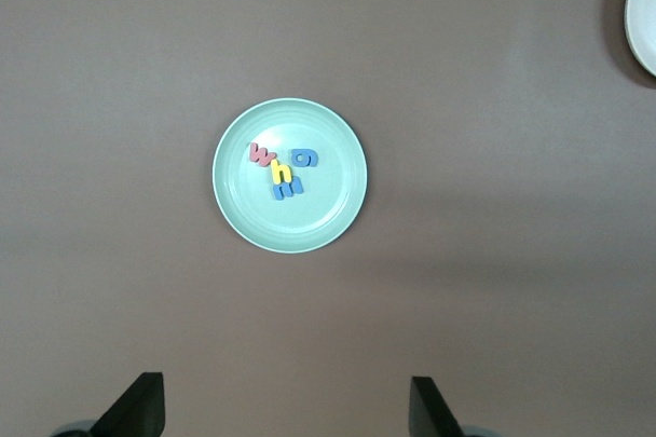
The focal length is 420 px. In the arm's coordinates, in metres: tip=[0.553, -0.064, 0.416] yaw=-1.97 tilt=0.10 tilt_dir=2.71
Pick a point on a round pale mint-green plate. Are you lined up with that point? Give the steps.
Round pale mint-green plate: at (302, 222)
Going straight down, the gripper lands at: (307, 226)
Error right in the picture ≈ -0.008 m
Error up in the picture ≈ 0.005 m
Picture right, in the arm's axes = (cos(yaw), sin(yaw)) = (cos(-1.97), sin(-1.97)) = (-0.389, -0.921)
Picture up, in the arm's axes = (-sin(yaw), cos(yaw)) = (0.921, -0.389)
Move = error right · picture right + error up · picture up = -0.008 · (-0.389, -0.921) + 0.005 · (0.921, -0.389) = (0.008, 0.005) m
Goal = tip + move = (0.553, -0.064) + (0.008, 0.005) = (0.561, -0.059) m
Distance to move = √(0.008² + 0.005²) = 0.009 m
Lined up (within 0.02 m)? 0.009 < 0.02, so yes
